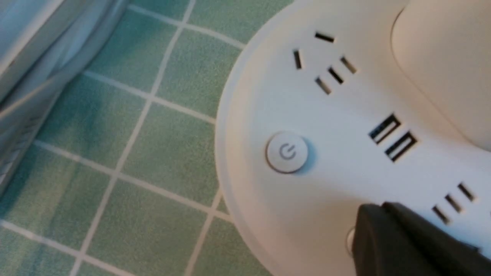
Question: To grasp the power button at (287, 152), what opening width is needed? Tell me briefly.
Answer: The real-world width of the power button at (287, 152) is close to 1.5 cm.

